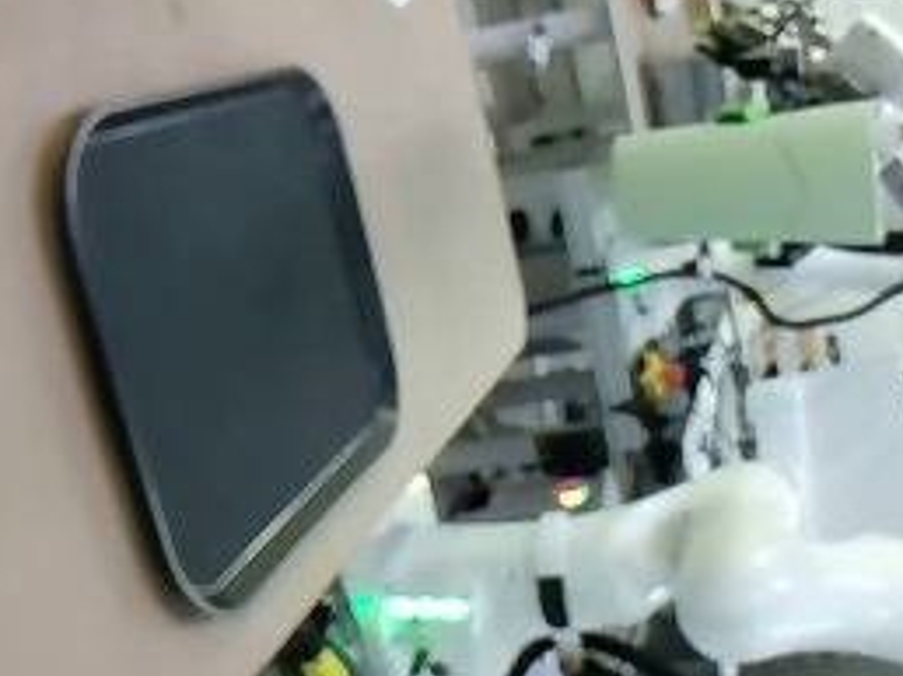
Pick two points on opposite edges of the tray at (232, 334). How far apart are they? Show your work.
True span ≈ 26.2 cm
Opposite edges: (178, 96), (291, 552)
Span in pixels = sqrt((291 - 178)^2 + (552 - 96)^2) = 470 px
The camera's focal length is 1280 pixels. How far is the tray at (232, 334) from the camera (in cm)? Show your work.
Depth = focal length * true span / span in pixels = 1280 * 26.2 / 470 = 71.4 cm
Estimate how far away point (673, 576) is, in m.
1.119
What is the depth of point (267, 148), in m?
0.775
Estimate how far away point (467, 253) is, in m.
1.143
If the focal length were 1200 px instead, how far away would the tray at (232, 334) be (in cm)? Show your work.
Depth = focal length * true span / span in pixels = 1200 * 26.2 / 470 = 66.9 cm
